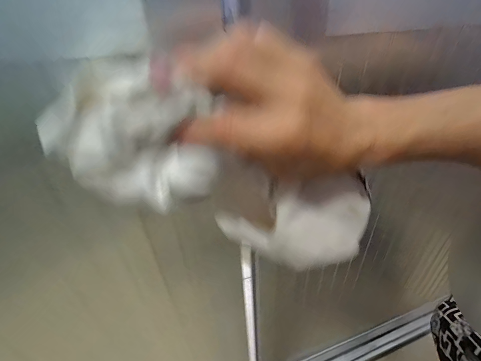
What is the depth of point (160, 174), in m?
0.190
